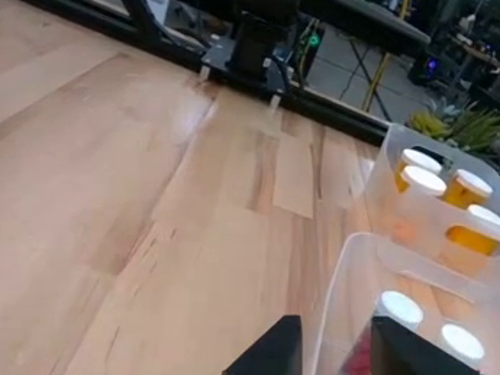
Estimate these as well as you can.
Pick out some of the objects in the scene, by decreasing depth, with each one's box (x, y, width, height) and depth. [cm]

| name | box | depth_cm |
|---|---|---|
| pill bottle with white lid | [443, 169, 50, 41] | 51.5 |
| pill bottle with white lid | [401, 165, 45, 33] | 45.5 |

